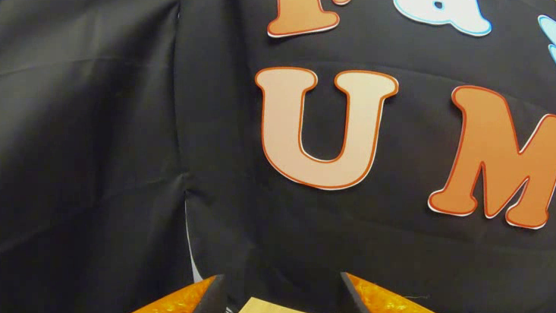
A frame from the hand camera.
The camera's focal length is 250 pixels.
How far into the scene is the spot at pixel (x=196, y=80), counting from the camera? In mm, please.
733 millimetres
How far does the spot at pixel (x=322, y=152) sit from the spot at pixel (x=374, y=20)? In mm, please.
403 millimetres
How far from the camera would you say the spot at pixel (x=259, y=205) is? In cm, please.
75.2 centimetres
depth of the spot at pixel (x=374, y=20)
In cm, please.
46.7 centimetres
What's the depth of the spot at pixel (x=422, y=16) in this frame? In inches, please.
16.1 inches
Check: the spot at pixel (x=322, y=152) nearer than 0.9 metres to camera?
yes
